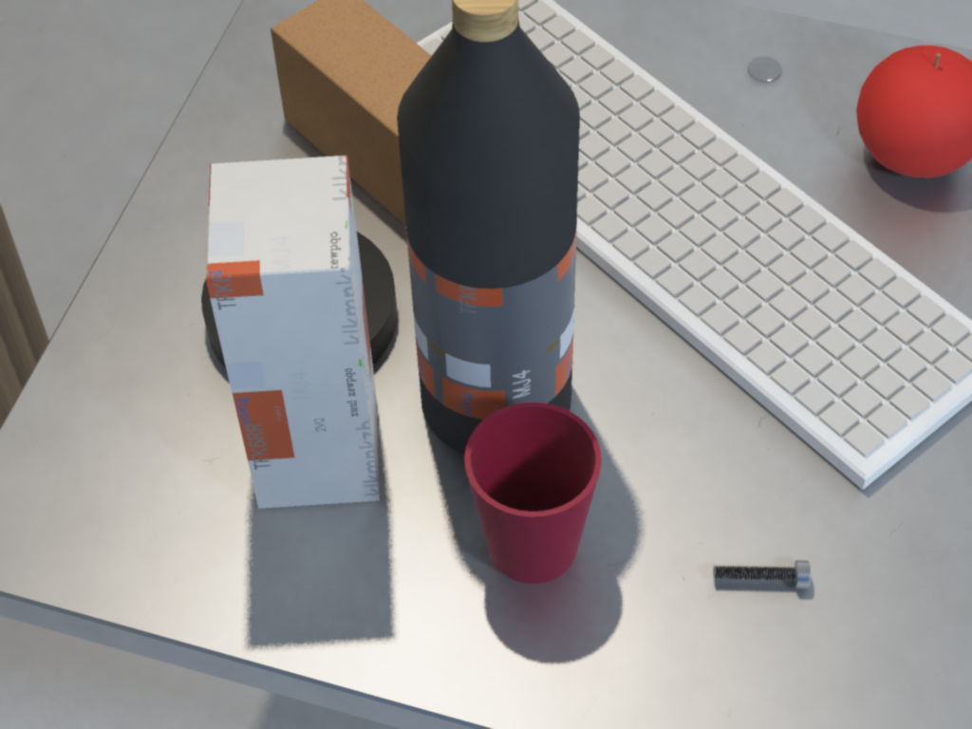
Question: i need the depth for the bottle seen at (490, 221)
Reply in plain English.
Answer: Its depth is about 86.3 cm.

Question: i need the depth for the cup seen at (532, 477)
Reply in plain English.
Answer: Its depth is about 98.7 cm.

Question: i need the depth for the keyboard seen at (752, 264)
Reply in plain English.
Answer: Its depth is about 108.9 cm.

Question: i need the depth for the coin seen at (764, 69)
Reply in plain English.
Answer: Its depth is about 120.7 cm.

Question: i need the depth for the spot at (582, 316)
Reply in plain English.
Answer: Its depth is about 108.9 cm.

